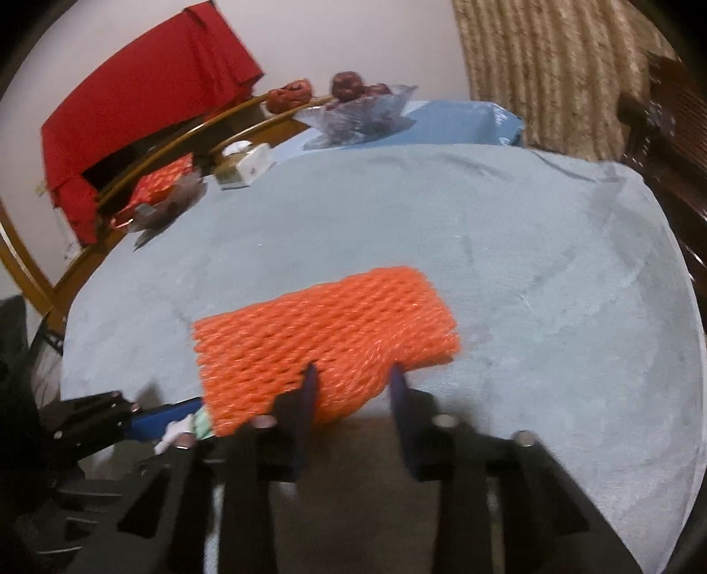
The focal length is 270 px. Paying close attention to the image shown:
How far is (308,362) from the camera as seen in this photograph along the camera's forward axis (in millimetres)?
119

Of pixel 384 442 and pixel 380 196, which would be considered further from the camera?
pixel 380 196

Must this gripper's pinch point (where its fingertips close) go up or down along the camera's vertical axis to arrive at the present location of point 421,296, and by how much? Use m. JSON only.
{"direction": "up", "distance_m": 0.039}

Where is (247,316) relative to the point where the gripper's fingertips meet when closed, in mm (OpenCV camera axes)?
(-55, -29, 2)

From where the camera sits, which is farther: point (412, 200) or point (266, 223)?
point (266, 223)

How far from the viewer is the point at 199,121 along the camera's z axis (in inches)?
36.48

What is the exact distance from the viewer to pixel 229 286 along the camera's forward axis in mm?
238

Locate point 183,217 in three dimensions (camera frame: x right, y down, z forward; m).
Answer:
(-0.380, -0.187, 0.498)

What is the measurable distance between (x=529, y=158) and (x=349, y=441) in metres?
0.313

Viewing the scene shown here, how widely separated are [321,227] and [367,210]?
0.048m

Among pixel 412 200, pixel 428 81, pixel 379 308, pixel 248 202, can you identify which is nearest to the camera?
pixel 379 308

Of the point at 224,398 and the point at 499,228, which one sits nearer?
the point at 224,398

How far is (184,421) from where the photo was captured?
0.376 feet

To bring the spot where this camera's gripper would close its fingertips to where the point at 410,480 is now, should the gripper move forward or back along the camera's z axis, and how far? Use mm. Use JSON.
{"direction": "back", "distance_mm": 33}

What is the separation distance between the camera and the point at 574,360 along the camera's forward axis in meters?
0.104

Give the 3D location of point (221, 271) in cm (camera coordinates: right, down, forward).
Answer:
(-14.0, -3.1, 26.2)

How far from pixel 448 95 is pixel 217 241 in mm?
2262

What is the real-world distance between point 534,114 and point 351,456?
7.431 ft

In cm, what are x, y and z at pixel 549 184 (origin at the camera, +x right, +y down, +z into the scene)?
(19.0, -11.3, 19.5)

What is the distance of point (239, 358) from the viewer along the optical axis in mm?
118

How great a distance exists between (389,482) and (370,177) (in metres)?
0.299

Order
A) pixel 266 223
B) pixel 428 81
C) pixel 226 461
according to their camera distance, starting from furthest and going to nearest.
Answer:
pixel 428 81 > pixel 266 223 > pixel 226 461

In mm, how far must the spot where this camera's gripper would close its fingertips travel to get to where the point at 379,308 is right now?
36

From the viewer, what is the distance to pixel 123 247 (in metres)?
0.613

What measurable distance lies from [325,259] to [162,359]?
0.175 m

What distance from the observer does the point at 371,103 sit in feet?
1.272

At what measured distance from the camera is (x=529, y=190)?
20.0cm
